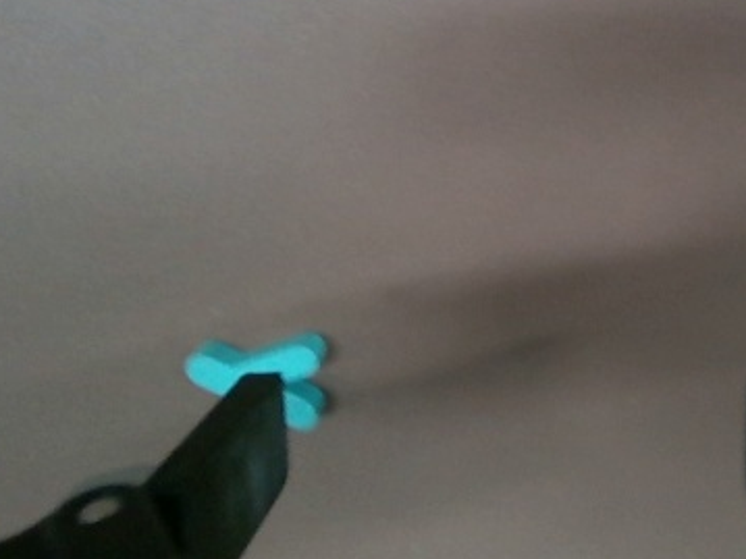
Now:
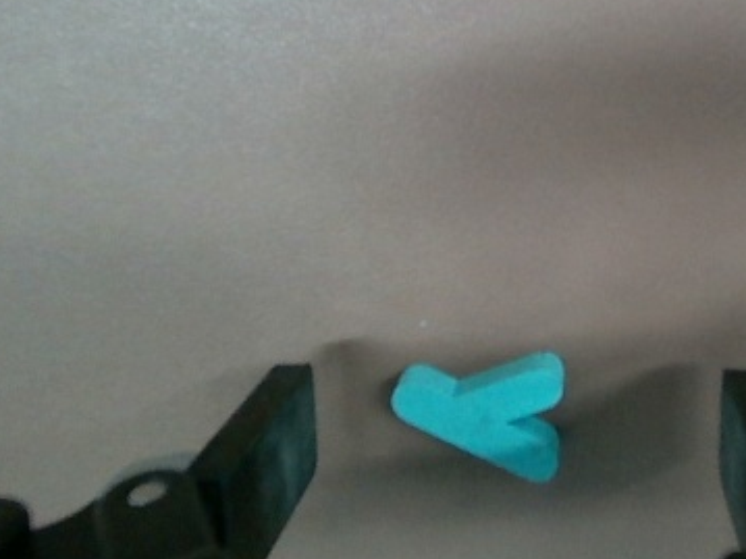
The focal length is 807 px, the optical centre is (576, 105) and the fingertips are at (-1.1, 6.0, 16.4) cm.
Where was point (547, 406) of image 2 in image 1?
[307, 374]
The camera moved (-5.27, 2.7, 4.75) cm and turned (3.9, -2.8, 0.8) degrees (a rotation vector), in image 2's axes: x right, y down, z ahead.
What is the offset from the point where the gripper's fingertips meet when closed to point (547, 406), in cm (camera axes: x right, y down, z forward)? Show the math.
Match in image 1: (307, 374)
Lens distortion: small
With the camera's turn undone = (307, 374) rotated by (-3.9, 2.8, -0.8) degrees = (348, 436)
Shift in x = 348 - 547 = -199 px
Pixels from centre = 348 - 576 = -228 px
Depth = (focal length × move right - pixels from centre × move ahead) / shift = (807 × (-5.27) - (-228) × 4.75) / (-199) = (-4252.89 - (-1083)) / (-199) = -3169.89 / (-199) = 15.9 cm
Right of the camera = (x - centre x) × depth / focal length = (547 - 576) × 15.9 / 807 = -0.6 cm
Down from the camera = (y - centre y) × depth / focal length = (406 - 105) × 15.9 / 807 = 5.9 cm
From the fingertips = (right, down, depth) - fingertips = (-0.6, 5.9, 15.9) - (-1.1, 6.0, 16.4) = (0.5, -0.1, -0.5) cm
Between the fingers? yes
